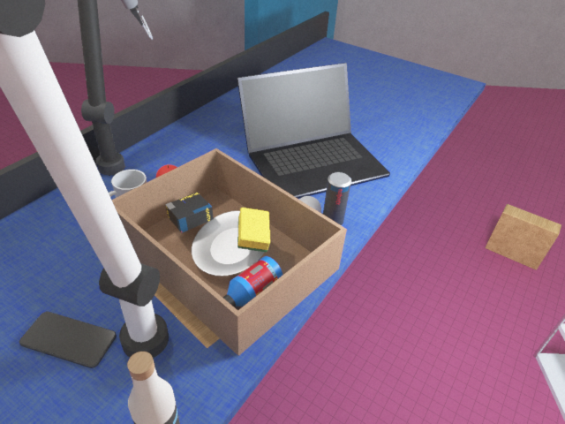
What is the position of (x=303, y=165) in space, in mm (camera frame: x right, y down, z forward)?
(58, -129, 1260)

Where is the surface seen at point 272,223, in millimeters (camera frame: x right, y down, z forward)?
(-24, 28, 1081)

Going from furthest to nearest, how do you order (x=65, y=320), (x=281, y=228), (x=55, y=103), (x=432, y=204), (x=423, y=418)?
(x=432, y=204), (x=423, y=418), (x=281, y=228), (x=65, y=320), (x=55, y=103)

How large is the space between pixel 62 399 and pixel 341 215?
2.187 ft

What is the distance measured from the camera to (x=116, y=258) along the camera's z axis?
63.6 cm

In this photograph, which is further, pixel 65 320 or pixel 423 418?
pixel 423 418

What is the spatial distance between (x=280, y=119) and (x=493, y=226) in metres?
1.366

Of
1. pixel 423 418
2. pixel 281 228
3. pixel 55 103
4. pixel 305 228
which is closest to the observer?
pixel 55 103

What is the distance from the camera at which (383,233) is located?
2081 mm

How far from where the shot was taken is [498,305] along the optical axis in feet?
5.916

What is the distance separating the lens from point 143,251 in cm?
91.9

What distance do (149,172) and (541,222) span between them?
156.5cm

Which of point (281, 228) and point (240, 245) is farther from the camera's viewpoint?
point (281, 228)

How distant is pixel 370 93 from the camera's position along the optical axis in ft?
5.396

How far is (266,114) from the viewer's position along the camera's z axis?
4.216 feet

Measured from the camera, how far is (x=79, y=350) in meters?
0.808

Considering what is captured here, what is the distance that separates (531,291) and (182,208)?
155.0 centimetres

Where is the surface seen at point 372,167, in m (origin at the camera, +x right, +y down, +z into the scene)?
(0.252, -0.125, 1.273)

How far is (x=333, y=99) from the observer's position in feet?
4.442

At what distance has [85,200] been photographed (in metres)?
0.540

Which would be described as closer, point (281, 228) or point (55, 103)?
point (55, 103)

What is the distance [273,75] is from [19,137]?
1902 millimetres

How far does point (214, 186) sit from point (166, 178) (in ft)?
0.552
